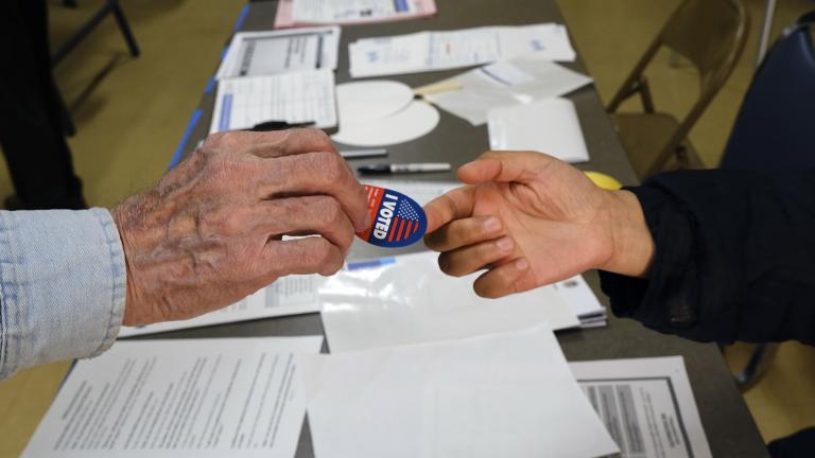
The span of the black pen at (403, 168) from edge to edge is one centimetre.
